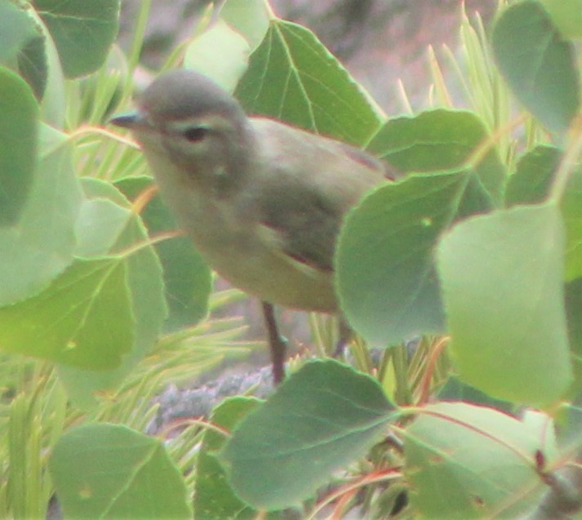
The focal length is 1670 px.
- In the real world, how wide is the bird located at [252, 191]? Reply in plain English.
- Looks like 0.04 m.
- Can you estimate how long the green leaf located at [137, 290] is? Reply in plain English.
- 0.04 m end to end.
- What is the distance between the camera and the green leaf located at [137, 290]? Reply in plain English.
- 0.35 m or so.
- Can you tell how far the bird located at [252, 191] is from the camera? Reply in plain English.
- Maybe 0.45 m.
